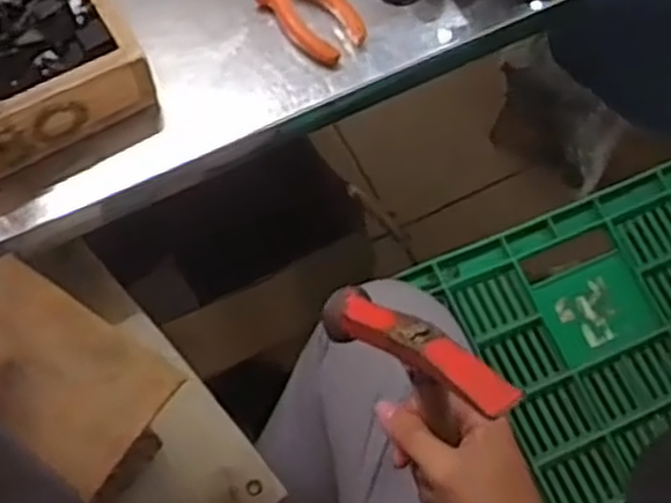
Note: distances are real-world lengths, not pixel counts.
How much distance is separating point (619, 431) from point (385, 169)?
2.856 feet

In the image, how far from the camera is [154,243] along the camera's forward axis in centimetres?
124.6

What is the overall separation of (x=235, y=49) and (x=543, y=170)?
984 millimetres

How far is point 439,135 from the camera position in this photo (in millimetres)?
1546

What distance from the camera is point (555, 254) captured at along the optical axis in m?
0.831

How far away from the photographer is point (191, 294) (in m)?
1.287

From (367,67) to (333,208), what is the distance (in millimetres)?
569

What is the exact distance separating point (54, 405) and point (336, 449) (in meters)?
0.276

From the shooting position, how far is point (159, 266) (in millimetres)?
1263

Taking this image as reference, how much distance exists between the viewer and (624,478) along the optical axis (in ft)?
2.504

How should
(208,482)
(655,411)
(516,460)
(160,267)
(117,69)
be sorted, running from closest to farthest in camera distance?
1. (516,460)
2. (117,69)
3. (208,482)
4. (655,411)
5. (160,267)

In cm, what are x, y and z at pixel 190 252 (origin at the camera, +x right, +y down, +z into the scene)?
(-21.7, 0.2, 125.9)

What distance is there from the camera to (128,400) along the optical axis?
20.13 inches

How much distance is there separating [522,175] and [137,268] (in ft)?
2.358

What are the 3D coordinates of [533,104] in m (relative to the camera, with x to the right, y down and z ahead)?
(0.302, -0.224, 1.276)

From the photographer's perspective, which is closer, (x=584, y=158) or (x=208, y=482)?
(x=208, y=482)

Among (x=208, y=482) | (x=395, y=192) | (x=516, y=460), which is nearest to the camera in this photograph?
(x=516, y=460)

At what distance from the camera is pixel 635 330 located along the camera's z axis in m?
0.814

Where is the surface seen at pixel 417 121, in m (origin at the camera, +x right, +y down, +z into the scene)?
(0.150, -0.238, 1.542)

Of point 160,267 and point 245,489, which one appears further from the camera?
point 160,267

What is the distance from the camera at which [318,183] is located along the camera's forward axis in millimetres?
1193

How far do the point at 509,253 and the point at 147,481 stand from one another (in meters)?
0.403

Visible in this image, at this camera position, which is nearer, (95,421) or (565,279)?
(95,421)
